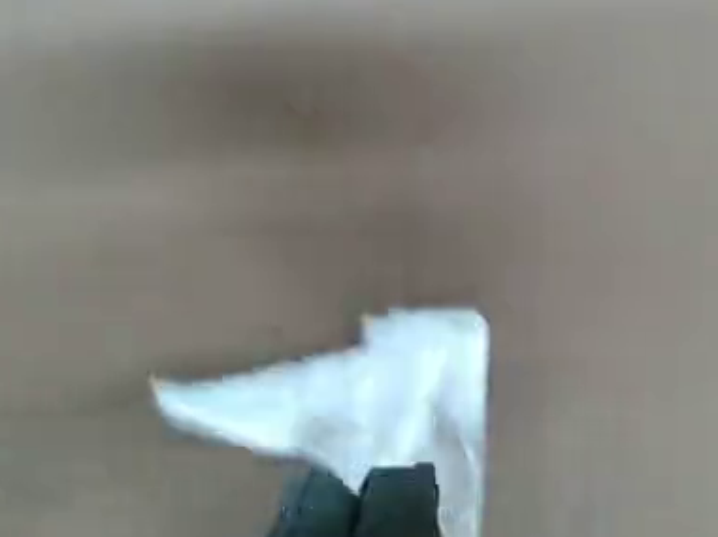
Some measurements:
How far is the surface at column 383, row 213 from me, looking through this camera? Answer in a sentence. Seen from the camera, the surface at column 383, row 213 lies at a depth of 20.1 cm.
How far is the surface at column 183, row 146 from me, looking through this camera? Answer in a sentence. Seen from the camera, the surface at column 183, row 146 lies at a depth of 19.1 cm.
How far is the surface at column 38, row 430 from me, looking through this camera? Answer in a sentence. Seen from the camera, the surface at column 38, row 430 lies at a depth of 22.3 cm.
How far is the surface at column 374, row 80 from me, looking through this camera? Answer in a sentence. Seen from the camera, the surface at column 374, row 80 lies at a depth of 18.7 cm.
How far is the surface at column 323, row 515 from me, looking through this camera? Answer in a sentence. Seen from the camera, the surface at column 323, row 515 lies at a depth of 12.4 cm.
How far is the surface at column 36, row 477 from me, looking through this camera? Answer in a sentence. Seen from the camera, the surface at column 36, row 477 lies at a depth of 22.9 cm.
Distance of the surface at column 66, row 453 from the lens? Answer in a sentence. The estimated depth of the surface at column 66, row 453 from the camera is 22.6 cm.
